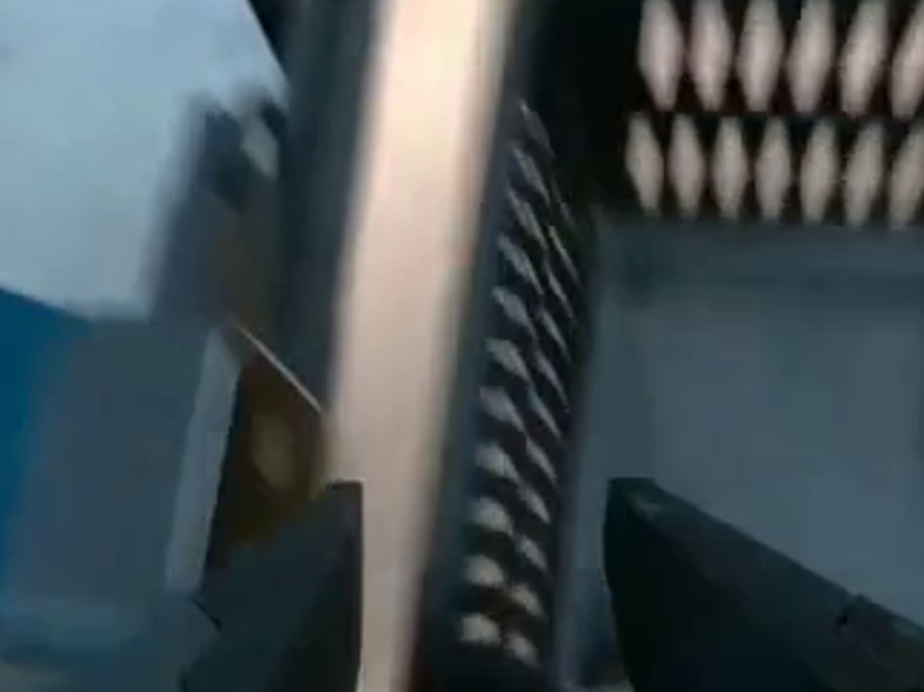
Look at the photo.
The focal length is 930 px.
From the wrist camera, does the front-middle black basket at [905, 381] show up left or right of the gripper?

Right.

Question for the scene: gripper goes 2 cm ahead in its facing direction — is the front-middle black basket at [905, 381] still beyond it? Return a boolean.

True

